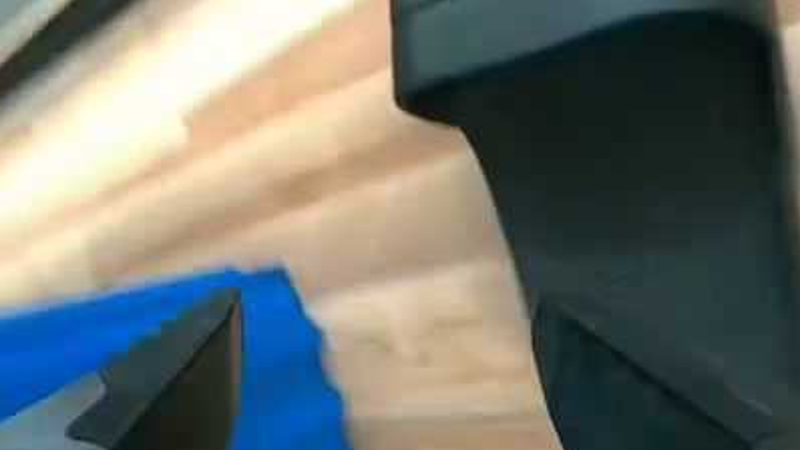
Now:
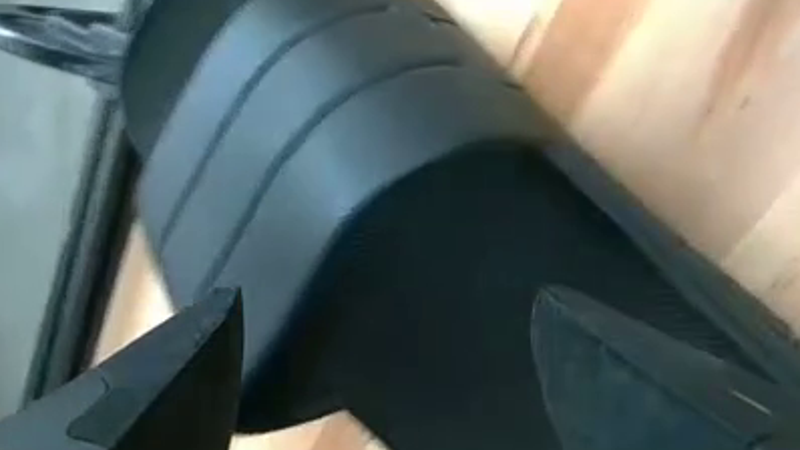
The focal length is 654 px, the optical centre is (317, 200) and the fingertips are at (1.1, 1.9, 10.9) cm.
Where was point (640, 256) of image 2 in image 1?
[773, 149]
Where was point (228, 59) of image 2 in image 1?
out of view
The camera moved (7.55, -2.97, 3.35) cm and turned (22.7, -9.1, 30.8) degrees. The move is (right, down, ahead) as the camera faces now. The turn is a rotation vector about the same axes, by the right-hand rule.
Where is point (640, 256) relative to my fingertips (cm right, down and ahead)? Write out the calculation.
In image 1: (773, 149)
Lens distortion: small
With the camera's turn undone = (773, 149) rotated by (-22.7, 9.1, -30.8) degrees = (893, 126)
Shift in x = 893 - 640 = 253 px
Pixels from centre = 893 - 317 = 576 px
Depth = (focal length * move right - pixels from centre * move ahead) / shift = (654 * 7.55 - 576 * 3.35) / 253 = (4937.7 - 1929.6) / 253 = 3008.1 / 253 = 11.9 cm
Right of the camera = (x - centre x) * depth / focal length = (640 - 317) * 11.9 / 654 = 5.9 cm
Down from the camera = (y - centre y) * depth / focal length = (256 - 200) * 11.9 / 654 = 1.0 cm
From the fingertips = (right, down, depth) - fingertips = (5.9, 1.0, 11.9) - (1.1, 1.9, 10.9) = (4.8, -0.9, 1.0) cm
Between the fingers? maybe
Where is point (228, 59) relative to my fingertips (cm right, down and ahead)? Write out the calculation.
In image 1: out of view, so can't triangulate
Depth: about 14.2 cm
Right of the camera = (x - centre x) * depth / focal length = (228 - 317) * 14.2 / 654 = -1.9 cm
Down from the camera = (y - centre y) * depth / focal length = (59 - 200) * 14.2 / 654 = -3.1 cm
From the fingertips = (right, down, depth) - fingertips = (-1.9, -3.1, 14.2) - (1.1, 1.9, 10.9) = (-3.0, -5.0, 3.3) cm
Between the fingers? no
